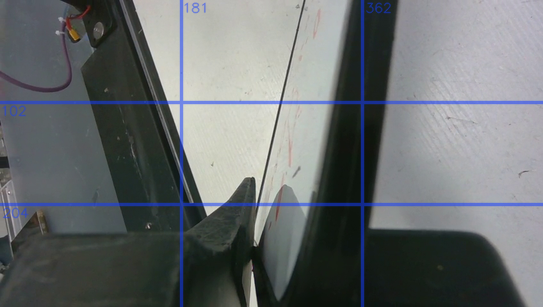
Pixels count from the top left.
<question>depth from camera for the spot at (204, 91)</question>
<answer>368 mm.</answer>
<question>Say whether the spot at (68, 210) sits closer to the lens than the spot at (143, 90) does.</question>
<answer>No.</answer>
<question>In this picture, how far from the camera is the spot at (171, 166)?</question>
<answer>396 mm.</answer>
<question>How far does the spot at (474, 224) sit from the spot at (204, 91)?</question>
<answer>323 mm.</answer>
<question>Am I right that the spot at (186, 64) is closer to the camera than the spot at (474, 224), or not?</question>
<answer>No.</answer>
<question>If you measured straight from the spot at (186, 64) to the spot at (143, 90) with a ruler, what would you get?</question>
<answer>90 mm.</answer>
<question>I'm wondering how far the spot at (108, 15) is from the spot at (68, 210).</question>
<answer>373 mm.</answer>
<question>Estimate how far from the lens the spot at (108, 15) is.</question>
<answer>461 mm.</answer>
